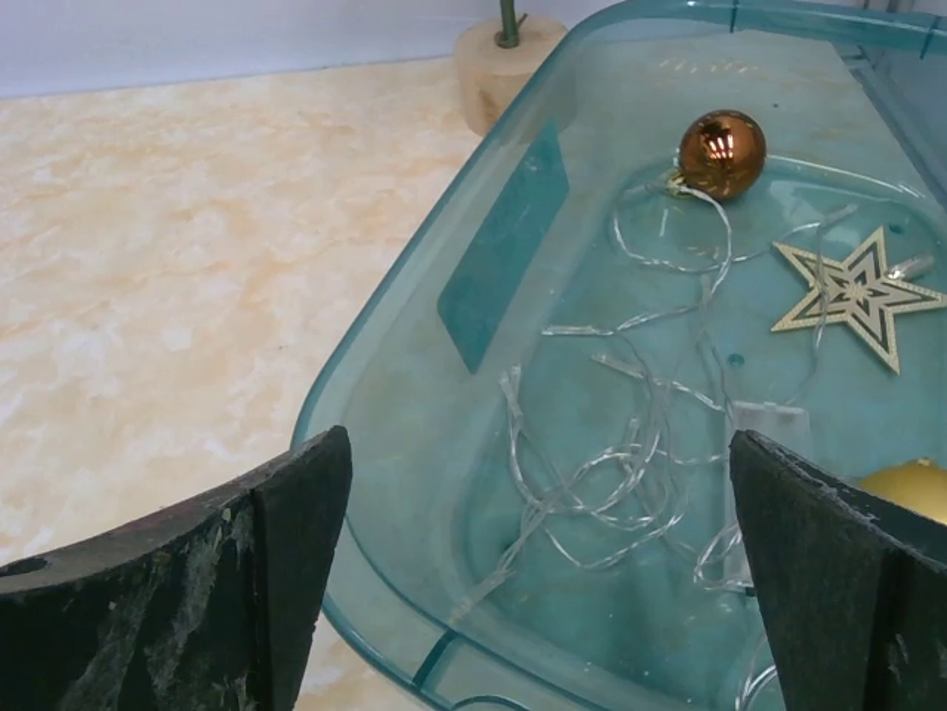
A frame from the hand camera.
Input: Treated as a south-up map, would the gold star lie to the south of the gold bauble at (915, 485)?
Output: yes
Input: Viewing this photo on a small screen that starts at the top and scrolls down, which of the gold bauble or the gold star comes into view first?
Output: the gold star
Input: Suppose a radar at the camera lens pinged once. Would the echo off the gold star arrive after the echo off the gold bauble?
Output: yes
